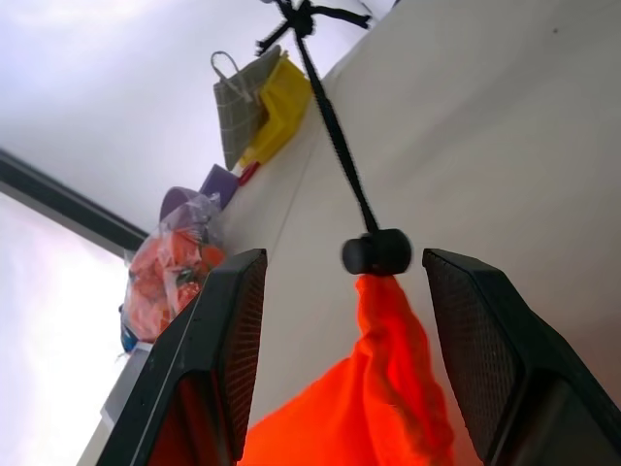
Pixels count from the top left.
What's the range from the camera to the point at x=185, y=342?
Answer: about 2.5in
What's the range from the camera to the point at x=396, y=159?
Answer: about 10.7in
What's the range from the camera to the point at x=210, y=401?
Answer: about 2.4in
